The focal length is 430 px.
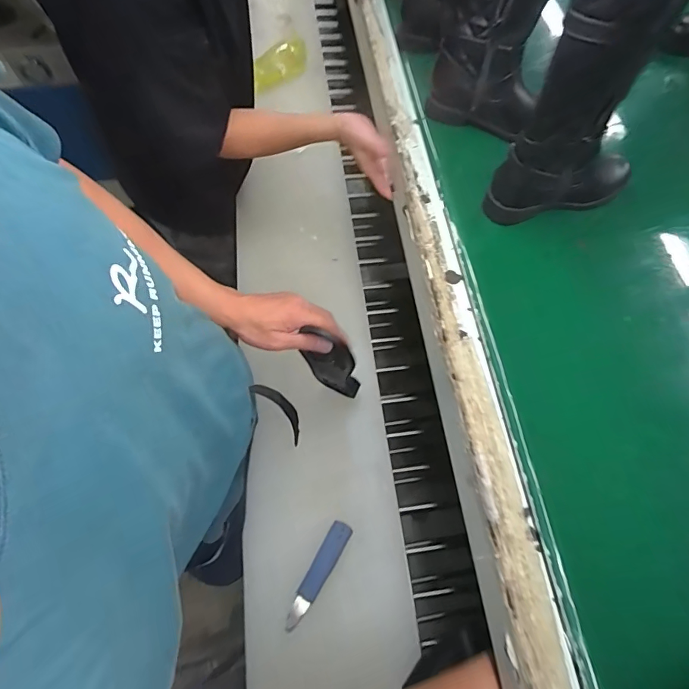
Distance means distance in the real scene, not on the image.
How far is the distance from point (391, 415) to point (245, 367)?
1.883 ft

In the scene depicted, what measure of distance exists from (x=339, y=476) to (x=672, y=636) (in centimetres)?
44.8

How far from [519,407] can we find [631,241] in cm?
27.5

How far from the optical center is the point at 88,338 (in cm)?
23.7

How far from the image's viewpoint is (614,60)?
0.361 m

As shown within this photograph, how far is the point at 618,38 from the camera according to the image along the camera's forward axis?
34.6cm

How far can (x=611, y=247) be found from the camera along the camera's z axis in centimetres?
55.8

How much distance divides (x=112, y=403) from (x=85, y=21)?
0.512 m

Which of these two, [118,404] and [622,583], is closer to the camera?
[118,404]

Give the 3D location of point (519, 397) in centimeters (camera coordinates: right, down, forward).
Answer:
(20.8, 6.2, 51.0)

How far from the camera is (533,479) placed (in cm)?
41.7

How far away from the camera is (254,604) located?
63.7cm

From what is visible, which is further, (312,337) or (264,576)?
(264,576)

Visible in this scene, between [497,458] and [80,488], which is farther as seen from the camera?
[497,458]

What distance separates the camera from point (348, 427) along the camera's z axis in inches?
29.57

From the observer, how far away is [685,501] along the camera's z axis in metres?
0.417

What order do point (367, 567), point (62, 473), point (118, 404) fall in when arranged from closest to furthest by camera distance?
point (62, 473)
point (118, 404)
point (367, 567)

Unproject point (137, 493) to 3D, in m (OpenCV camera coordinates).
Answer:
(-0.122, 0.087, 0.262)

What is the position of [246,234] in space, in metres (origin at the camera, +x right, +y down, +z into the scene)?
(-0.208, -0.234, 0.922)

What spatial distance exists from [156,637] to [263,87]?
1.231 metres

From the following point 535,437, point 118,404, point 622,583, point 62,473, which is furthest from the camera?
point 535,437

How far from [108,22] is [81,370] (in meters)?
0.498

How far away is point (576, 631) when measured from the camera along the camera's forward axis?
1.220 ft
